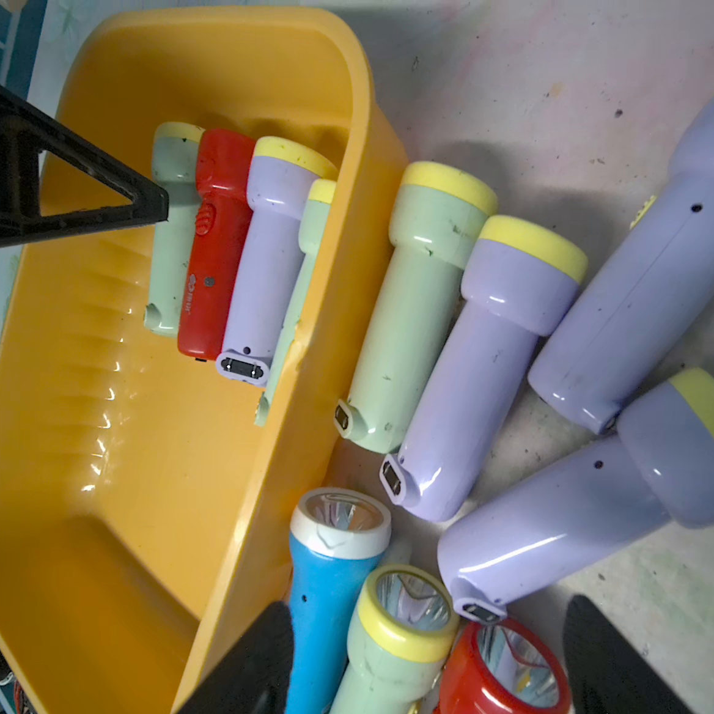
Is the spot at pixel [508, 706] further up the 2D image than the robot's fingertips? No.
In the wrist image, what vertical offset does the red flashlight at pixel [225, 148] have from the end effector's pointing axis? 0.093 m up in the tool frame.
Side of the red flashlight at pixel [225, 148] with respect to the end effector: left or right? Left for the red flashlight at pixel [225, 148].
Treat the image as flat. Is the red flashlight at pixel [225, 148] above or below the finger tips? The red flashlight at pixel [225, 148] appears above the finger tips in the image.
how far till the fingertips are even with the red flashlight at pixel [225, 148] The red flashlight at pixel [225, 148] is 0.194 m ahead.
